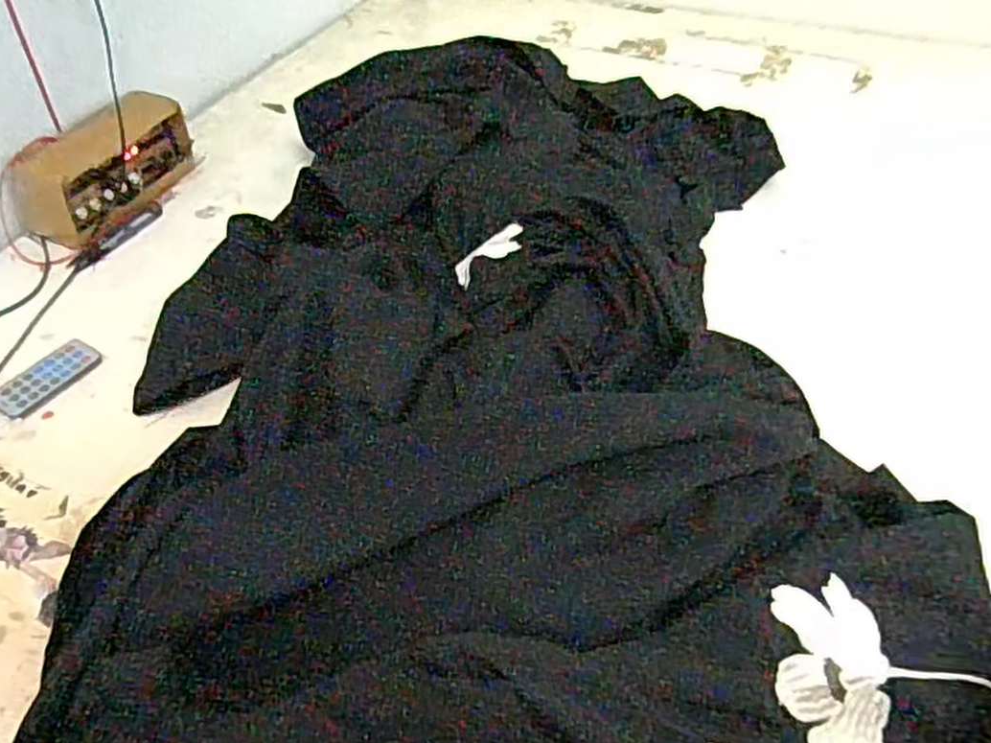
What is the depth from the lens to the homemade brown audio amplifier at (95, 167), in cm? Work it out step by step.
Edges: (3, 211), (179, 104)
Physical size across the line of sight ≈ 21.4 cm
Apparent size = sqrt((179 - 3)^2 + (211 - 104)^2) = 206 px
Focal length ≈ 730 px
Distance from the camera = focal length * physical size / apparent size = 730 * 21.4 / 206 = 75.8 cm
